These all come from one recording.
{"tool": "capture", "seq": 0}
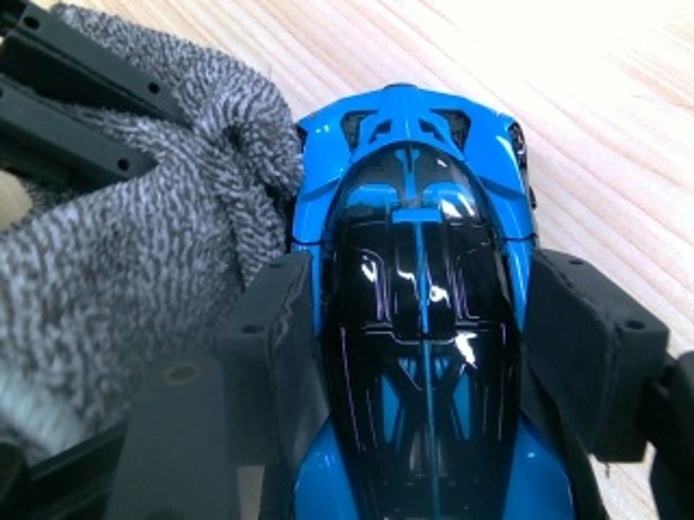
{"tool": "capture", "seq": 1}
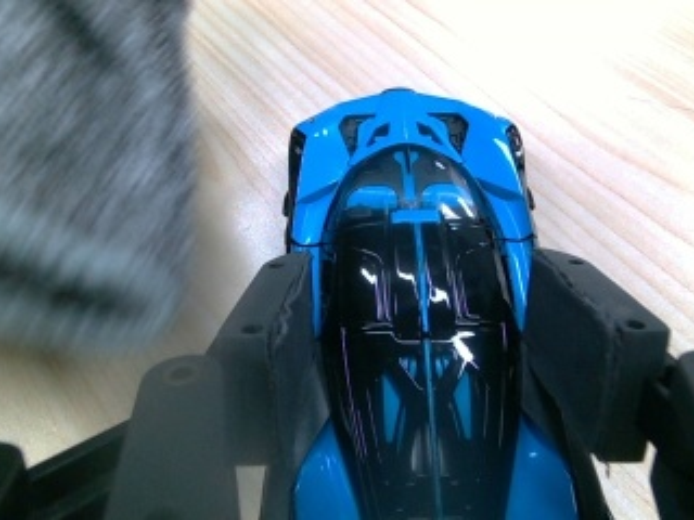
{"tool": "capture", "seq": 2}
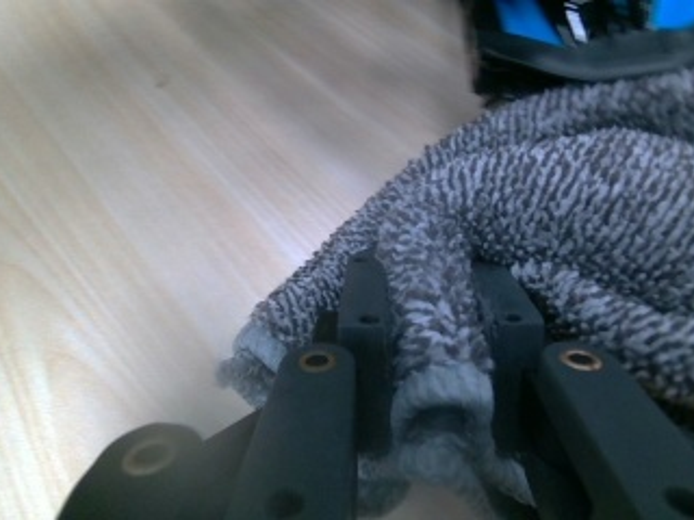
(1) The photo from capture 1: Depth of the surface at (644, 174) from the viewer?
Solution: 15.2 centimetres.
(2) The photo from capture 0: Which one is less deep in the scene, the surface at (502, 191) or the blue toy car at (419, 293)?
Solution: The blue toy car at (419, 293).
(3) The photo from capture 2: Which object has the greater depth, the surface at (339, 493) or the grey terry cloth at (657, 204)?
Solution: The grey terry cloth at (657, 204).
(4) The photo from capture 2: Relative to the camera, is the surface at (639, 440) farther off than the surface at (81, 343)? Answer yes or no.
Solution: No.
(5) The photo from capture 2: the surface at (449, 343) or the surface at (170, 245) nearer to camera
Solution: The surface at (449, 343).
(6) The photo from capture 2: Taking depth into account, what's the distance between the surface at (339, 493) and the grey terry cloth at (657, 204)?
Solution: 6.9 centimetres.
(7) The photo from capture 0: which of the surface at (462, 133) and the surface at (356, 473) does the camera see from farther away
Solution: The surface at (462, 133).
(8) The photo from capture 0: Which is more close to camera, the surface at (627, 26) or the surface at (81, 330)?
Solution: The surface at (81, 330).
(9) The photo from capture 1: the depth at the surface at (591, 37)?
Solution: 18.4 centimetres.
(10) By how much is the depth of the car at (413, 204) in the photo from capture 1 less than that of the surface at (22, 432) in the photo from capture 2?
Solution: 3.7 centimetres.
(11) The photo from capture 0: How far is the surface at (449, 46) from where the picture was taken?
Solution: 18.2 centimetres.
